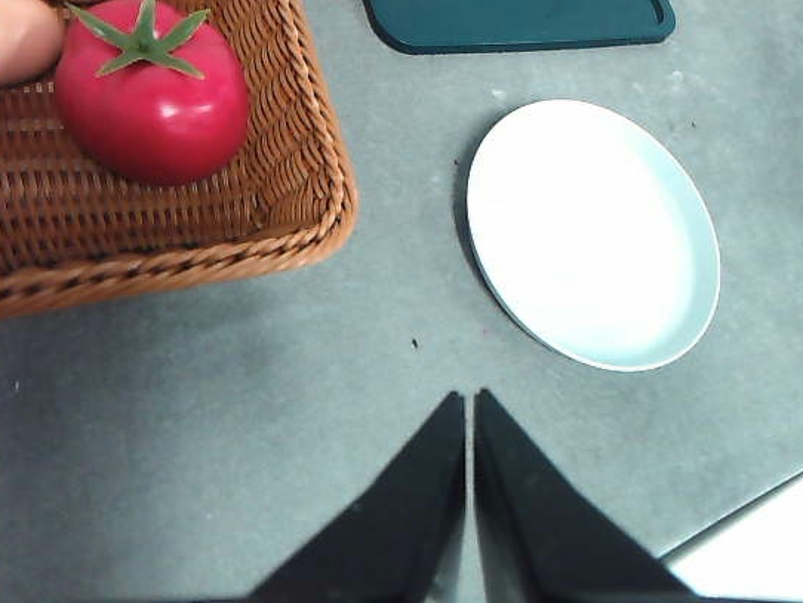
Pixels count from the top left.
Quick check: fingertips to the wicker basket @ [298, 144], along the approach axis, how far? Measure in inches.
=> about 9 inches
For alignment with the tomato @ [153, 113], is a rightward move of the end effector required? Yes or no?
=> no
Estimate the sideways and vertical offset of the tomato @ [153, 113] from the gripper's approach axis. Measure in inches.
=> left by 5 inches and up by 1 inch
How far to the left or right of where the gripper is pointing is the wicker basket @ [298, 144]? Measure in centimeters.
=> left by 9 centimeters
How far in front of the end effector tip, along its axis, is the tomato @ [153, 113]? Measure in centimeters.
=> about 18 centimeters
